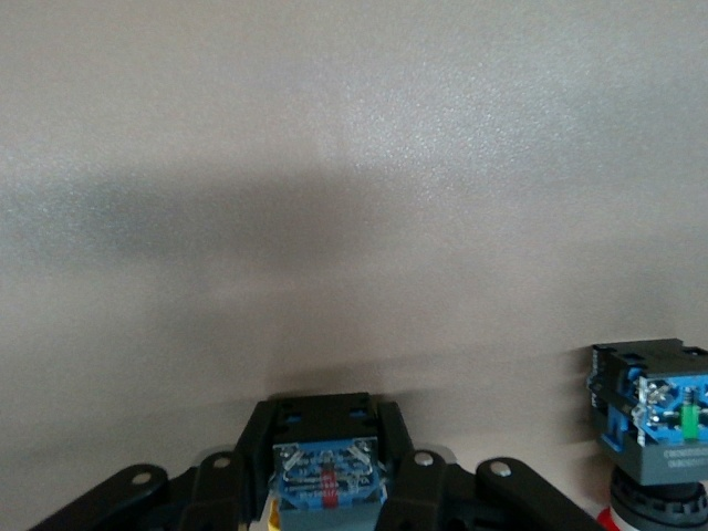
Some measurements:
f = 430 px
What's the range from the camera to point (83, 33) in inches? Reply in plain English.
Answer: It's about 5.0in away.
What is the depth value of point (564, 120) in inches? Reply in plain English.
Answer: Point (564, 120) sits about 5.4in away.
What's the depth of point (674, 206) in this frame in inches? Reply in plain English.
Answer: 5.7in from the camera.
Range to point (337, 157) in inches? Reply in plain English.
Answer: Depth: 5.4in.
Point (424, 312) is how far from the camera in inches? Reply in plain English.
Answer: The camera is 5.9in from point (424, 312).
